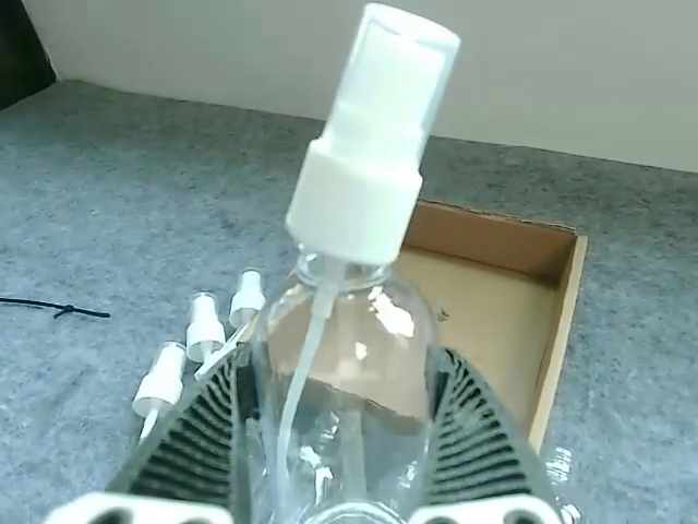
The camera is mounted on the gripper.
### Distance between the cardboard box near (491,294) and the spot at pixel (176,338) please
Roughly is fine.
about 204 mm

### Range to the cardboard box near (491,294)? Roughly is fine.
about 320 mm

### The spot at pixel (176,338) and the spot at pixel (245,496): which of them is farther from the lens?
the spot at pixel (176,338)

